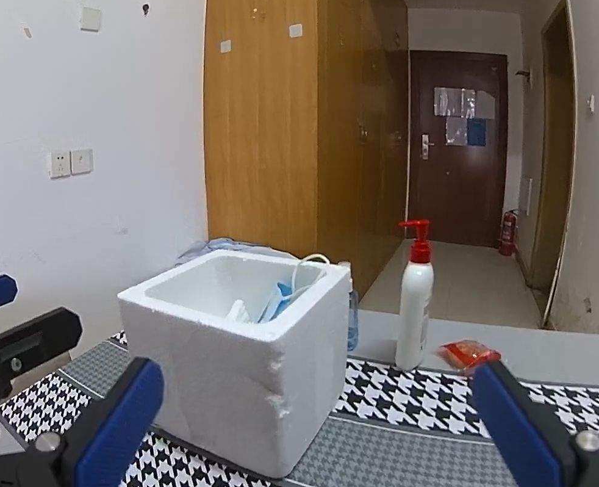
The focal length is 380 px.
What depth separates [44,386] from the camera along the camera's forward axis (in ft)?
1.34

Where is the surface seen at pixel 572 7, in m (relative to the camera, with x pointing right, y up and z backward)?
(1.489, 1.339, -1.338)

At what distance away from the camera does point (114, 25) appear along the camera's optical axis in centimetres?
112.2

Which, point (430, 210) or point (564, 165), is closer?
point (564, 165)

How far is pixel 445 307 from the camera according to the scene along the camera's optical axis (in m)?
2.32

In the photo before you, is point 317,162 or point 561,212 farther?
point 561,212

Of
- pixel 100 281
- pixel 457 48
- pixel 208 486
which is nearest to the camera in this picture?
pixel 208 486

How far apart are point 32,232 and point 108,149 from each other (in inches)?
16.87

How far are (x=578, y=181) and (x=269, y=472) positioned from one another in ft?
6.71

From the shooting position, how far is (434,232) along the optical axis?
384.7 cm

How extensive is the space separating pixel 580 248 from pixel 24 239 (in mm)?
2336

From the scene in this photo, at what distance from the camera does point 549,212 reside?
7.640 feet

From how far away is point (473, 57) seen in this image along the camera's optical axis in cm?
320.9

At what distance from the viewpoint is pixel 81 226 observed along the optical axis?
1.17 metres

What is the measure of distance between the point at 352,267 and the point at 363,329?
5.310 ft

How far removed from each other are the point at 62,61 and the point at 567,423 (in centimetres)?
154.2

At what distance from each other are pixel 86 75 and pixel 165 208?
68.2 centimetres

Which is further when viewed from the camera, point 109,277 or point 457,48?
point 457,48

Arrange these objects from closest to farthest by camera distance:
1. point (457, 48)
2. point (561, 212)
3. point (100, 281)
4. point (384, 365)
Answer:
point (384, 365) → point (100, 281) → point (561, 212) → point (457, 48)

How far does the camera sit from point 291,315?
291 mm

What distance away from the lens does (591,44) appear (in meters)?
1.19

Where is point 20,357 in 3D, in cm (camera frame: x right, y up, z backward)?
(-10.9, -4.3, -11.0)

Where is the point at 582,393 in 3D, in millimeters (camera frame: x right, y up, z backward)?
(373, -198, -361)
